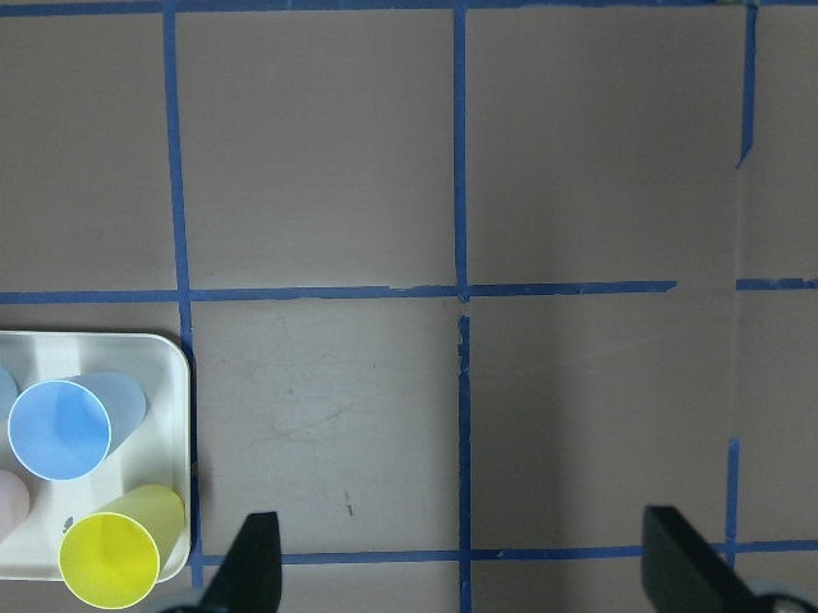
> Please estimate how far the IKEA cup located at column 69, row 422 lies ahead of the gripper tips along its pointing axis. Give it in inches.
about 12.2 in
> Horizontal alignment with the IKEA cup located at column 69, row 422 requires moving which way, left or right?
left
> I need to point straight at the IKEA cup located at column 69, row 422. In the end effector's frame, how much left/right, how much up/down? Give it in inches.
11.5 in left and 2.8 in down
